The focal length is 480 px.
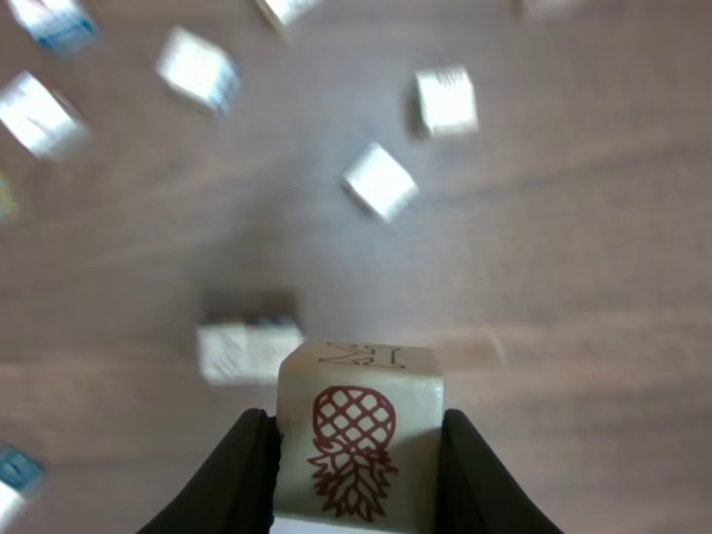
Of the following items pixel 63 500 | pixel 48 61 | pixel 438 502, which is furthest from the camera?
pixel 63 500

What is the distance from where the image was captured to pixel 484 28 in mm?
316

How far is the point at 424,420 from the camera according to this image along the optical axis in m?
0.087

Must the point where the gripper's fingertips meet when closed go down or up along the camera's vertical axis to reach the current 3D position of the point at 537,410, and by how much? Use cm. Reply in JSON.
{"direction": "down", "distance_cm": 6.8}

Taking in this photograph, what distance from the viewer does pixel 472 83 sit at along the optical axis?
31.8 centimetres

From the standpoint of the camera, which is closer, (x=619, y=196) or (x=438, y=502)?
(x=438, y=502)

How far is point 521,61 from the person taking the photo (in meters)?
0.320

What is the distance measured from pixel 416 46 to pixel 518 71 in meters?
0.070

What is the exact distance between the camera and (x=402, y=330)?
330 mm

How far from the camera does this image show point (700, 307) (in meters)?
0.353

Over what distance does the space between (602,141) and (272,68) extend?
22.7 cm

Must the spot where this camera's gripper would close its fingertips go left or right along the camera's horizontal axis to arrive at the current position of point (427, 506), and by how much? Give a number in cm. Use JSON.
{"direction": "right", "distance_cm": 1.7}

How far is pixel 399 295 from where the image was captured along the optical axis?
0.328m

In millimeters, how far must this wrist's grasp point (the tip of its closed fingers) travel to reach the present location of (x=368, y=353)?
18

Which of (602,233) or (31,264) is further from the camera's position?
(602,233)

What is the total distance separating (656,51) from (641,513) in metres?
0.334

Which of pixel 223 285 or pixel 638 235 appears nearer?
pixel 223 285

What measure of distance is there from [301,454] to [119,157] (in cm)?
27.2

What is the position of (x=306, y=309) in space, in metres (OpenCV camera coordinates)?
(-0.033, 0.028, 0.322)

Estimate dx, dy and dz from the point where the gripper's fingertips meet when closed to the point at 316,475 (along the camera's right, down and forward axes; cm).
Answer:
(-0.3, 0.5, -0.6)

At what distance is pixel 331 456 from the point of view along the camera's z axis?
89 millimetres

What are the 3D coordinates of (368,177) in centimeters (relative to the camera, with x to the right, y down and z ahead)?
(0.7, -5.3, 28.8)

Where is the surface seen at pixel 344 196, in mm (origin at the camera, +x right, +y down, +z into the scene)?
(-8, -46, 317)

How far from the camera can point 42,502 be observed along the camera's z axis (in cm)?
31.5

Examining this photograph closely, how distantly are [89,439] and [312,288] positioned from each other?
0.180m

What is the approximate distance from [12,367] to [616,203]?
420 millimetres

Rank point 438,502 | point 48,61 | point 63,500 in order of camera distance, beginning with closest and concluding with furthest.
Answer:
point 438,502 < point 48,61 < point 63,500
